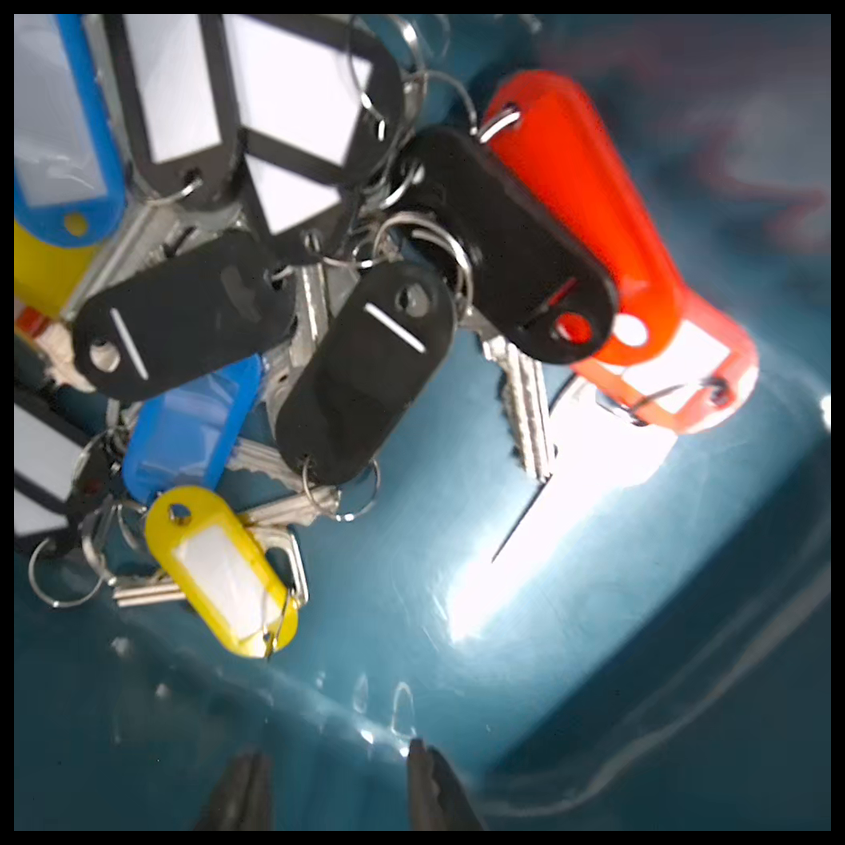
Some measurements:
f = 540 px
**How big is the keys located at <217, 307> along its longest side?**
around 4.4cm

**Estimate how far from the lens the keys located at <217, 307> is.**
around 10.8cm

